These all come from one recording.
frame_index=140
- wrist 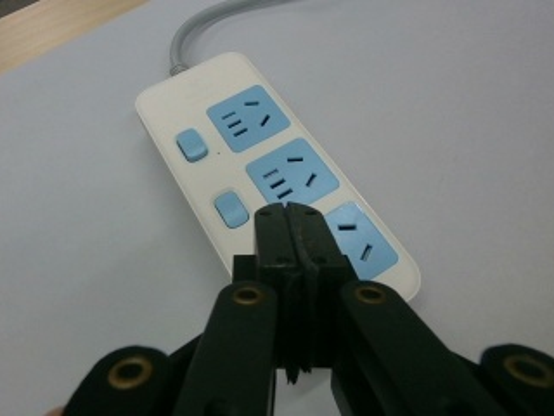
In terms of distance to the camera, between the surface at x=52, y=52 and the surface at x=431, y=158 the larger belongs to the surface at x=52, y=52.
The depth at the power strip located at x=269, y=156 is 18.6 centimetres.
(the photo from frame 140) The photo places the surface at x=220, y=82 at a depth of 20.8 centimetres.
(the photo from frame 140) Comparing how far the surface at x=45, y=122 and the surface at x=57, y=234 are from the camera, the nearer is the surface at x=57, y=234.
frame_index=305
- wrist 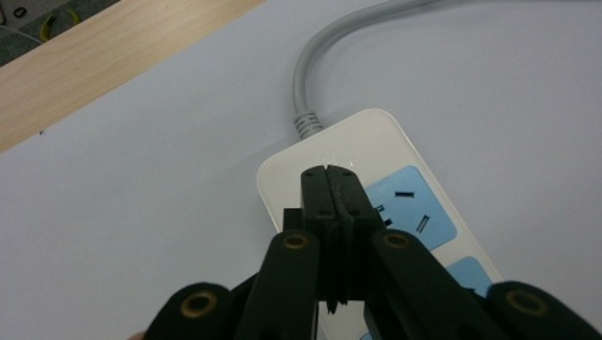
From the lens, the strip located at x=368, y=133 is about 13.9 centimetres away.
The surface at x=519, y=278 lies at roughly 14.2 centimetres from the camera.
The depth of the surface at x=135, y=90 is 19.9 centimetres.
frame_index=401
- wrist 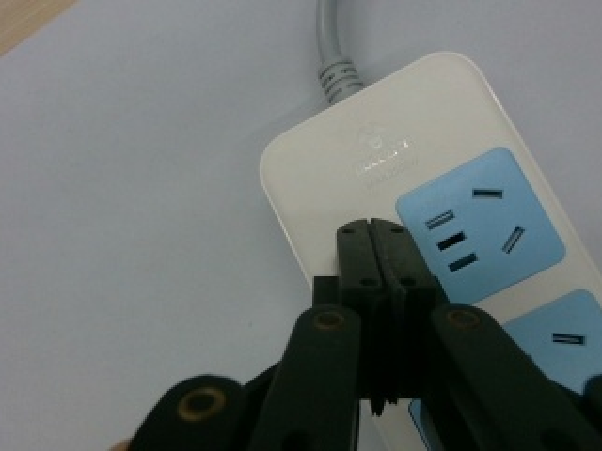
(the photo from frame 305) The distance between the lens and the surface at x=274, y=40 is 19.6 centimetres.
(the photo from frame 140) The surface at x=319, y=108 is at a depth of 23.8 centimetres.
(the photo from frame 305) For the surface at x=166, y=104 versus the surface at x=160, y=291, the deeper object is the surface at x=166, y=104.
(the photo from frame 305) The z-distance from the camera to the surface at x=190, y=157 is 17.9 centimetres.
